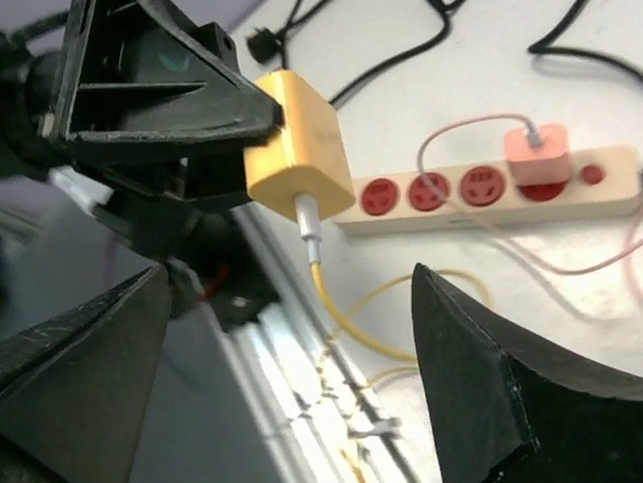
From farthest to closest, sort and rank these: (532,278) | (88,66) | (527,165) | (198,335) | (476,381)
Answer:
(198,335)
(532,278)
(527,165)
(88,66)
(476,381)

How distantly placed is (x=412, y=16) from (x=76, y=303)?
0.530 metres

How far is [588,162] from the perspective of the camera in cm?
39.9

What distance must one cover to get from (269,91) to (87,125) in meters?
0.072

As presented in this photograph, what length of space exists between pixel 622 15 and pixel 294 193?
16.96 inches

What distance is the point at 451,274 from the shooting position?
448mm

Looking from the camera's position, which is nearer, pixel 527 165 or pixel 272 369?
pixel 527 165

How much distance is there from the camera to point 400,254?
477 millimetres

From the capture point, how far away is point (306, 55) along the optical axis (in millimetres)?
633

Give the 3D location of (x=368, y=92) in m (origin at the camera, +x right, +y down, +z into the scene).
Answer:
(0.051, -0.161, 0.565)

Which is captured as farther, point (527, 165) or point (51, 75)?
point (527, 165)

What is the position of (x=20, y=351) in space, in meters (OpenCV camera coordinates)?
(-0.049, 0.018, 0.085)

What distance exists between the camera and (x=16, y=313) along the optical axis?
706mm

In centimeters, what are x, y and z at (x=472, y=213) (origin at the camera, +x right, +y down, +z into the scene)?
(12.3, -2.3, 43.1)

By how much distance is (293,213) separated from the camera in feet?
0.640

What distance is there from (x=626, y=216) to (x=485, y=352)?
373 millimetres

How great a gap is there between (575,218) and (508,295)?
7.9cm

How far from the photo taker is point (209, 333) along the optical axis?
54.1 centimetres

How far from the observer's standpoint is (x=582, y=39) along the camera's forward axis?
470mm

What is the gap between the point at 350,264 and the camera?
497 mm

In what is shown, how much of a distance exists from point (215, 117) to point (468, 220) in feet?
0.994

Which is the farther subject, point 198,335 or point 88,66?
point 198,335

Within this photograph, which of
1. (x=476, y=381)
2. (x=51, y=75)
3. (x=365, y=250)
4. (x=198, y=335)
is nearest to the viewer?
(x=476, y=381)
